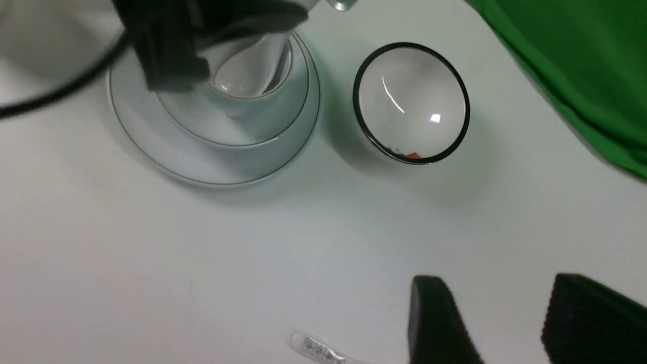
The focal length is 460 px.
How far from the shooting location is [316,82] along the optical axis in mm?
423

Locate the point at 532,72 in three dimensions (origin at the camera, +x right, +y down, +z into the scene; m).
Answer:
(0.225, -0.134, 0.520)

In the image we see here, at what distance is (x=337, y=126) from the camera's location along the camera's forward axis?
44.3 centimetres

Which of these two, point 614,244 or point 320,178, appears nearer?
point 320,178

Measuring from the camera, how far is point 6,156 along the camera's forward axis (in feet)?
1.166

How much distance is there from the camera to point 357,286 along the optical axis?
0.420 m

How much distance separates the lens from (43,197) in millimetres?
358

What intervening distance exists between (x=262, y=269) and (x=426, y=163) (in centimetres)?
17.1

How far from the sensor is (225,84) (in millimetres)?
397

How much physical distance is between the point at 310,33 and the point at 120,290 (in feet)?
0.946

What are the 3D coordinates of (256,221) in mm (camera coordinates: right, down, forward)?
(-68, 28, 404)

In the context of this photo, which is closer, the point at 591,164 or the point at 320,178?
the point at 320,178

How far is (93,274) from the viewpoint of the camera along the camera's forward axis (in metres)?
0.360

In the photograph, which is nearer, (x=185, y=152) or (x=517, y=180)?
(x=185, y=152)

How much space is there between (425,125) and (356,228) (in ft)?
0.386

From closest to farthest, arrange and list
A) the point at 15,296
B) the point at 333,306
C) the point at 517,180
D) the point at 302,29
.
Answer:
the point at 15,296, the point at 333,306, the point at 302,29, the point at 517,180

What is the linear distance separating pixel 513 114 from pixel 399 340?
275 mm

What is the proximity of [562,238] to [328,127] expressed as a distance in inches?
11.06

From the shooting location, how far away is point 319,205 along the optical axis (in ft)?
1.391

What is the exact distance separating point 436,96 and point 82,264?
0.337 m

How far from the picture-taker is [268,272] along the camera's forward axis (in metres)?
0.399

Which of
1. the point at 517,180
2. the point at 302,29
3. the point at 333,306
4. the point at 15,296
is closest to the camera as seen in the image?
the point at 15,296

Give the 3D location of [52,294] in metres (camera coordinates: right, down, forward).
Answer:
(-0.212, 0.080, 0.349)
